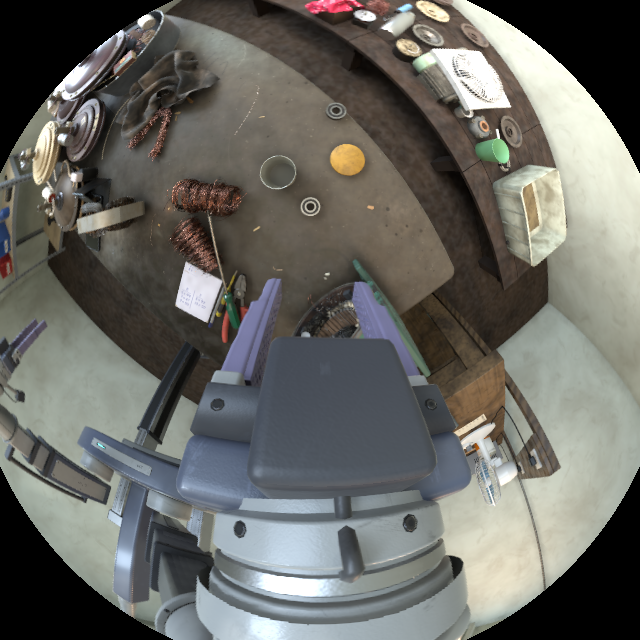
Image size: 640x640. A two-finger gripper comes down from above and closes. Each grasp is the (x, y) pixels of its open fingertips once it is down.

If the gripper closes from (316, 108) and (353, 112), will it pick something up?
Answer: Yes

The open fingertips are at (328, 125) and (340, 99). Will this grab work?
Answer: Yes

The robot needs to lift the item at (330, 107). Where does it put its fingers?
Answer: [[318, 109], [350, 116]]

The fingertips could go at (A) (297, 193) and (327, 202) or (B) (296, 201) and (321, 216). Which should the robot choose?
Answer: B

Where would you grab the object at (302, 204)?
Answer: [[294, 202], [324, 210]]

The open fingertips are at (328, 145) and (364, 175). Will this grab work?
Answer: Yes

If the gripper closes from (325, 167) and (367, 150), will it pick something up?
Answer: Yes

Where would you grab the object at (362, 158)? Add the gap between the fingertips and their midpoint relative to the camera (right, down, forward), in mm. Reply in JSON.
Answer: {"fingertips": [[328, 145], [363, 175]], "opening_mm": 85, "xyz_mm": [47, -282, 298]}

